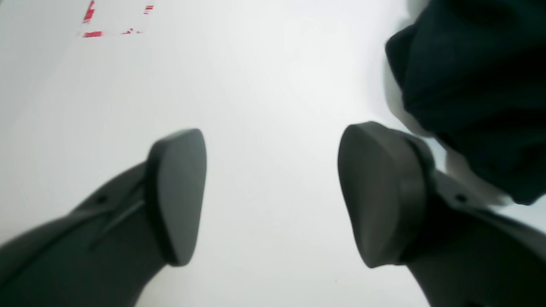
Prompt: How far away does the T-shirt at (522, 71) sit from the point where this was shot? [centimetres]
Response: 19.3 cm.

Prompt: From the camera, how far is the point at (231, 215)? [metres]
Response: 0.234 m.

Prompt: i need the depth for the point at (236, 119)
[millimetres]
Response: 276 mm.

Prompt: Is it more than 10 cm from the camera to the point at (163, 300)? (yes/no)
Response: Yes.

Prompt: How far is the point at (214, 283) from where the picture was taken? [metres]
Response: 0.212 m.

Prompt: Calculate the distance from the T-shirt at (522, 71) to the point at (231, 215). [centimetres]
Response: 21.3 cm.

